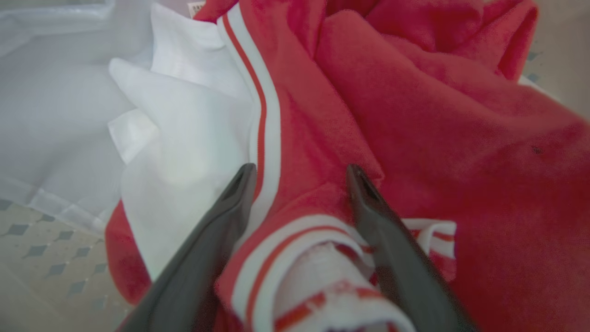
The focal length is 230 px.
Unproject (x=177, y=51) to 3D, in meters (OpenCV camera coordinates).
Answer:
(-0.067, -0.060, 0.126)

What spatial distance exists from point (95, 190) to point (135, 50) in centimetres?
8.0

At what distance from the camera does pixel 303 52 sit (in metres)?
0.110

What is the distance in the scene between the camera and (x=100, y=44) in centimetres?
9.9

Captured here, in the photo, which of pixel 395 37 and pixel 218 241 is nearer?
pixel 218 241

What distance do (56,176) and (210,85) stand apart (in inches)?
3.52

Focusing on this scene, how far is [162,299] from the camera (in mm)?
54

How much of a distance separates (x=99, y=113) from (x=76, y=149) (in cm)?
2.1

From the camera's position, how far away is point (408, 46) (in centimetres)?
10.9

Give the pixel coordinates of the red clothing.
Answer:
(415, 139)

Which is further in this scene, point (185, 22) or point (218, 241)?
point (185, 22)

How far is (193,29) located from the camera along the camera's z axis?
12.2 centimetres

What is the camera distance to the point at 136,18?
10.4 cm

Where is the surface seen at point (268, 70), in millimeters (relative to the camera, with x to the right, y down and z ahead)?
(-14, -47, 120)

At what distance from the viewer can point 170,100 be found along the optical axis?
112 millimetres

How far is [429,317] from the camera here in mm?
52

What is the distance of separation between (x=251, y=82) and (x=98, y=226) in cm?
12.2
